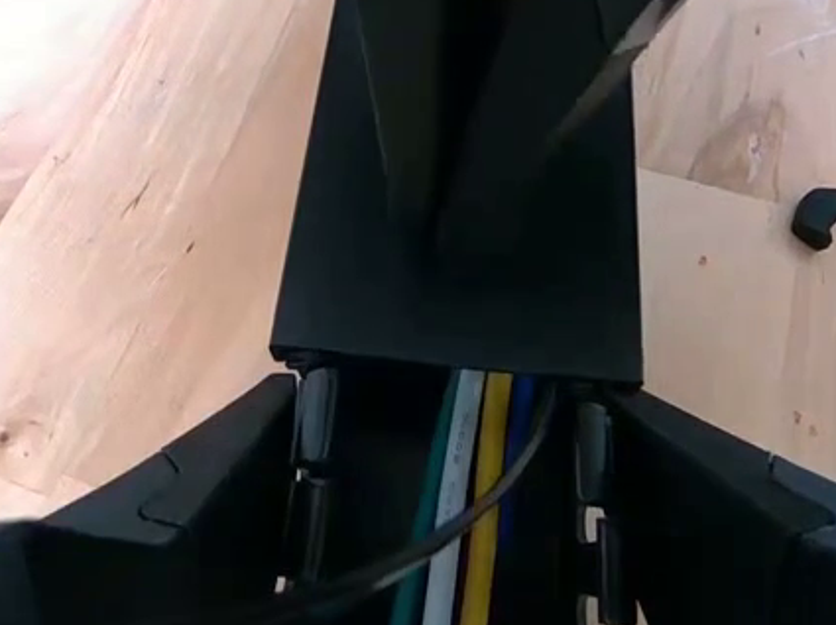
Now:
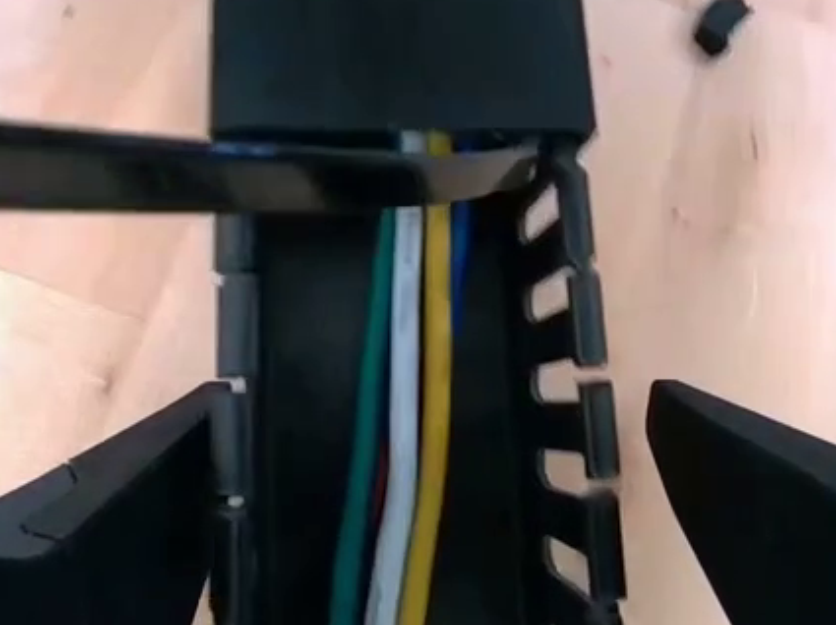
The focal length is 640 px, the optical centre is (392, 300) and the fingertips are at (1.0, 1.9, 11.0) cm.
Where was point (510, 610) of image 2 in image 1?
out of view
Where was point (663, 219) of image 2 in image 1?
[787, 422]
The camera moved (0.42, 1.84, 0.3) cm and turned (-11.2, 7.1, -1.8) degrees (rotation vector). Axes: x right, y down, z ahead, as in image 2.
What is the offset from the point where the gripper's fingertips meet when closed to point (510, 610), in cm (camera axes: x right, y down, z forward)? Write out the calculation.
Same point in image 1: out of view, so can't triangulate
Estimated depth ≈ 10.7 cm
Right of the camera = (x - centre x) × depth / focal length = (510 - 392) × 10.7 / 640 = 2.0 cm
Down from the camera = (y - centre y) × depth / focal length = (610 - 300) × 10.7 / 640 = 5.2 cm
Offset = (right, down, depth) - fingertips = (2.0, 5.2, 10.7) - (1.0, 1.9, 11.0) = (1.0, 3.3, -0.3) cm
Is that point where the fingertips would close? no
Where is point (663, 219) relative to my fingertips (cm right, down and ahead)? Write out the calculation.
Same point in image 1: (787, 422)
Lens distortion: small
With the camera's turn undone = (787, 422) rotated by (11.2, -7.1, 1.8) degrees = (677, 302)
Parallax in y = 302 - 219 = 83 px
Pixels from centre = 302 - 300 = 2 px
Depth = (focal length × move down - pixels from centre × move ahead) / parallax = (640 × 1.84 - 2 × 0.3) / 83 = (1177.6 - 0.6) / 83 = 1177 / 83 = 14.2 cm
Right of the camera = (x - centre x) × depth / focal length = (663 - 392) × 14.2 / 640 = 6.0 cm
Down from the camera = (y - centre y) × depth / focal length = (219 - 300) × 14.2 / 640 = -1.8 cm
Offset = (right, down, depth) - fingertips = (6.0, -1.8, 14.2) - (1.0, 1.9, 11.0) = (5.0, -3.7, 3.2) cm
Is that point where the fingertips would close? no
